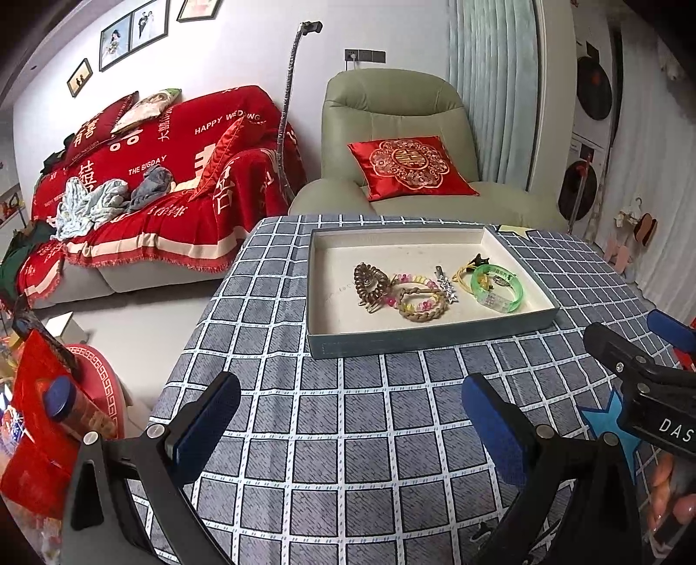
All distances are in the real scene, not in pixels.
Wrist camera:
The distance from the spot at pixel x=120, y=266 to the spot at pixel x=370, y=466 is 130.0 cm.
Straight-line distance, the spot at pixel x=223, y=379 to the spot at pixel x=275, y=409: 13.2 cm.
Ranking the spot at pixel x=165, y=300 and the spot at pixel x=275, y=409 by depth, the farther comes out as the spot at pixel x=165, y=300.
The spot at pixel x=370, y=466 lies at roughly 17.2 cm from the camera.
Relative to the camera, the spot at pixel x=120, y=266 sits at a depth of 87.7 cm.
